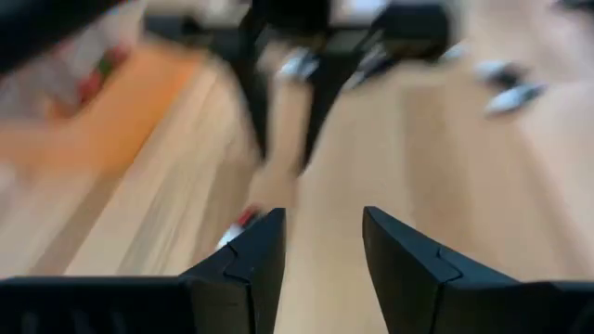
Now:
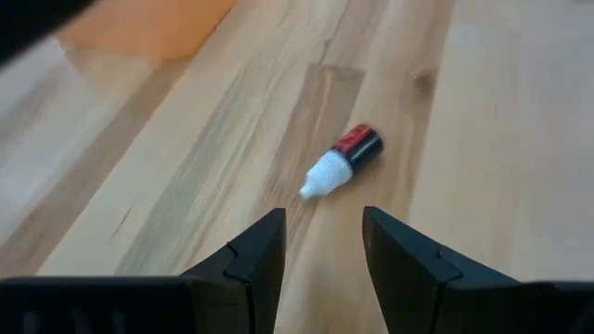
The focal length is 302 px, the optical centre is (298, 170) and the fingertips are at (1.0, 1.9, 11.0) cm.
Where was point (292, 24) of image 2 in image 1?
[204, 134]
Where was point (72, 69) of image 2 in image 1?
[23, 189]
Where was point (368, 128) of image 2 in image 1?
[258, 207]
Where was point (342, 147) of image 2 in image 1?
[239, 223]
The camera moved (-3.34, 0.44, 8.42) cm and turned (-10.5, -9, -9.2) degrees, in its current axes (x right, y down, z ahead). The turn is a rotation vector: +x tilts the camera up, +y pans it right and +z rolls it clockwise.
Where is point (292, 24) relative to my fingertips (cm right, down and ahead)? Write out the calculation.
Same point in image 1: (204, 134)
Lens distortion: small
With the camera's turn undone = (204, 134) rotated by (10.5, 9, 9.2) degrees = (262, 67)
Shift in y = 67 − 24 = 43 px
Pixels from centre = 67 − 170 = -103 px
Depth = (focal length × move down − pixels from centre × move ahead) ÷ shift = (302 × 0.44 − (-103) × 8.42) ÷ 43 = (132.88 − (-867.26)) ÷ 43 = 1000.14 ÷ 43 = 23.3 cm
Right of the camera = (x − centre x) × depth ÷ focal length = (292 − 298) × 23.3 ÷ 302 = -0.5 cm
Down from the camera = (y − centre y) × depth ÷ focal length = (24 − 170) × 23.3 ÷ 302 = -11.3 cm
From the fingertips = (right, down, depth) − fingertips = (-0.5, -11.3, 23.3) − (1.0, 1.9, 11.0) = (-1.5, -13.2, 12.3) cm
Would closing now pinch that exact spot? no
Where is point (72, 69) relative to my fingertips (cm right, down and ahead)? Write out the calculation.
Same point in image 1: (23, 189)
Lens distortion: small
With the camera's turn undone = (23, 189) rotated by (10.5, 9, 9.2) degrees = (100, 98)
Shift in y = 98 − 69 = 29 px
Pixels from centre = 98 − 170 = -72 px
Depth = (focal length × move down − pixels from centre × move ahead) ÷ shift = (302 × 0.44 − (-72) × 8.42) ÷ 29 = (132.88 − (-606.24)) ÷ 29 = 739.12 ÷ 29 = 25.5 cm
Right of the camera ≈ -19.4 cm
Down from the camera ≈ -8.7 cm
From the fingertips = (right, down, depth) − fingertips = (-19.4, -8.7, 25.5) − (1.0, 1.9, 11.0) = (-20.4, -10.6, 14.5) cm
Would closing now pinch that exact spot? no
